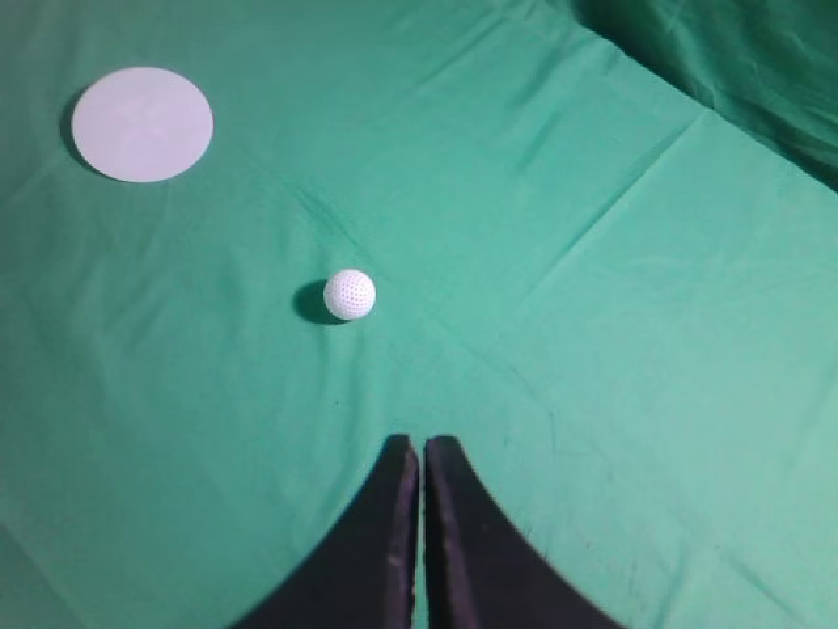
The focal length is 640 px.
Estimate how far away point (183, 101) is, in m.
0.624
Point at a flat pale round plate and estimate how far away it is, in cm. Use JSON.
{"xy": [142, 123], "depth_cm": 60.9}
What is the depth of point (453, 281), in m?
0.547
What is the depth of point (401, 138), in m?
0.621
